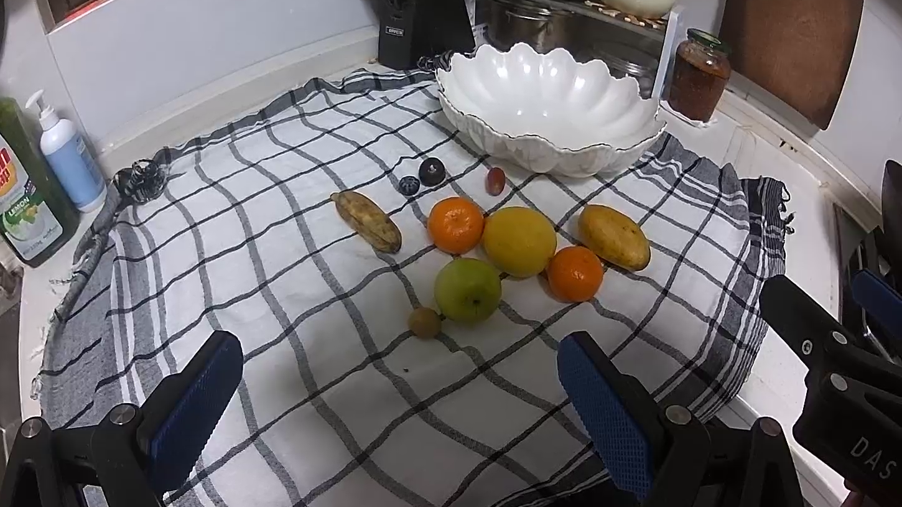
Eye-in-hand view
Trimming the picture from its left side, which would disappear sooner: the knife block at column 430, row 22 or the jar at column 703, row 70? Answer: the knife block
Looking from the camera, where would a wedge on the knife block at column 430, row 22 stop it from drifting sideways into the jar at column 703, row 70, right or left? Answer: right
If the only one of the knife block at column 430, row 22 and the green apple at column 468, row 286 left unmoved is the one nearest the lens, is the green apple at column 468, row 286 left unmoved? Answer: yes
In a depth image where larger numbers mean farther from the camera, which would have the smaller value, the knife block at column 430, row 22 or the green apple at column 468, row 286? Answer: the green apple
